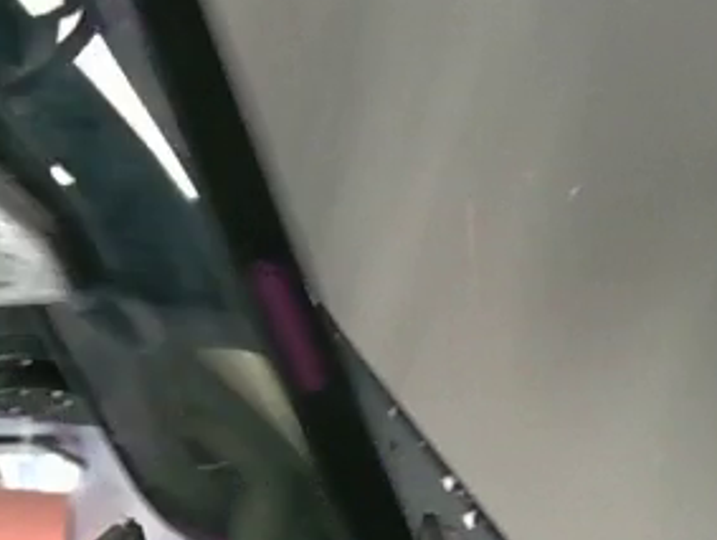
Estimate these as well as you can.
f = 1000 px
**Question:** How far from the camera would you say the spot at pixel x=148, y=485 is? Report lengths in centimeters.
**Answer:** 17.7 centimeters

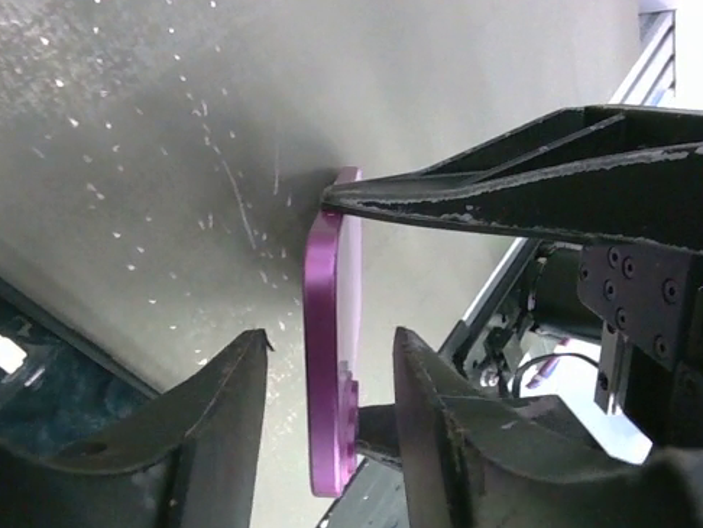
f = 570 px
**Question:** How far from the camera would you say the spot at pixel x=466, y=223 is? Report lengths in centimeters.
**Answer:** 13.2 centimeters

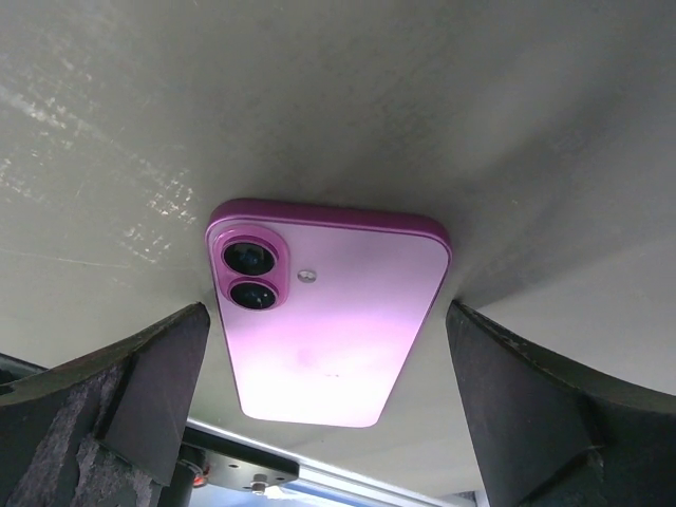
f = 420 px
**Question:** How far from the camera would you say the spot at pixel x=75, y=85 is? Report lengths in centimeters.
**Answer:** 9.1 centimeters

